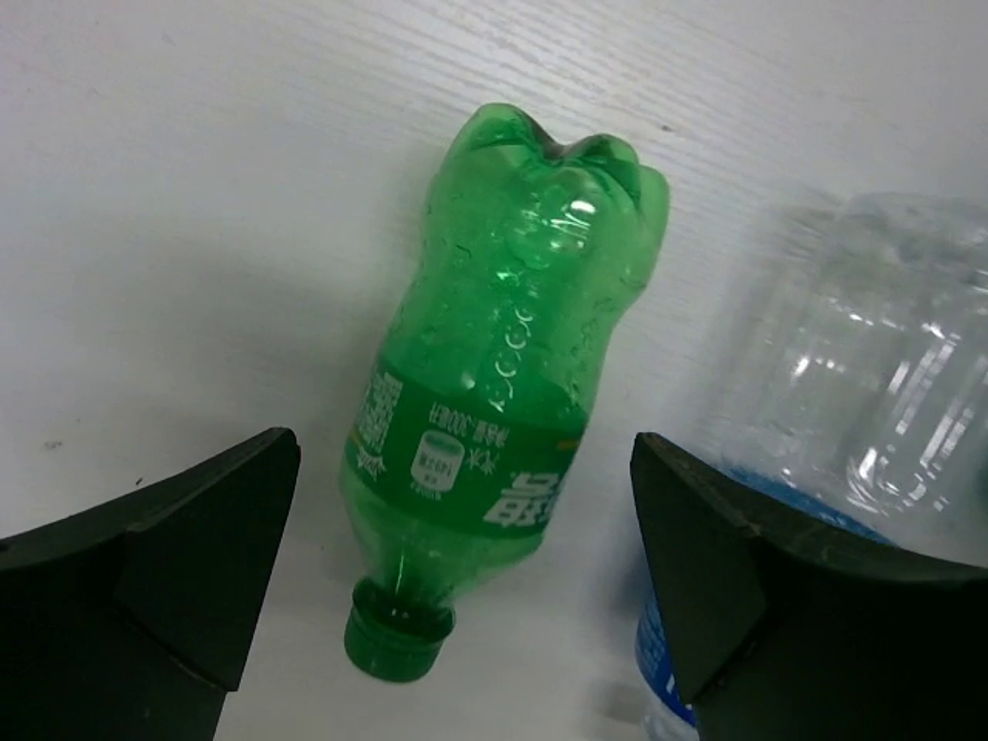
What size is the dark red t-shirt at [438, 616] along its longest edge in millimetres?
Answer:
This image doesn't seem to have a dark red t-shirt in it.
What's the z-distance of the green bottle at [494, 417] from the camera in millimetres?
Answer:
Roughly 138 mm.
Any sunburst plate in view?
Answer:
no
